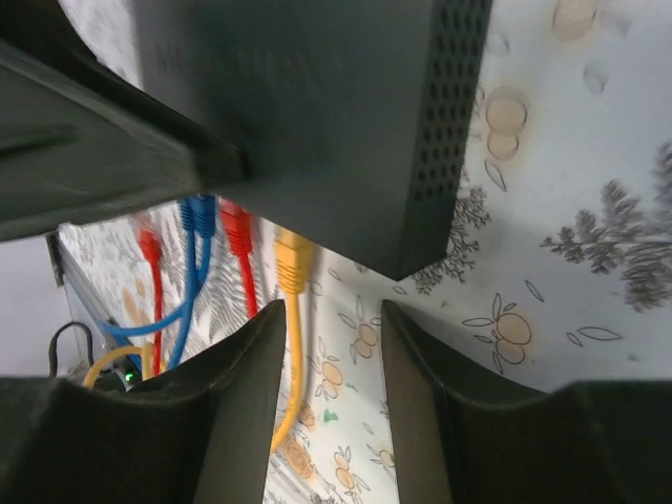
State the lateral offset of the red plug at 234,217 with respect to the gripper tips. 4.4 cm left
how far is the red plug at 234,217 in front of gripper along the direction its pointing Approximately 5.1 cm
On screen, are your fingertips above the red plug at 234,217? No
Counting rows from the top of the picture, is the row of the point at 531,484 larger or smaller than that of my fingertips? Larger
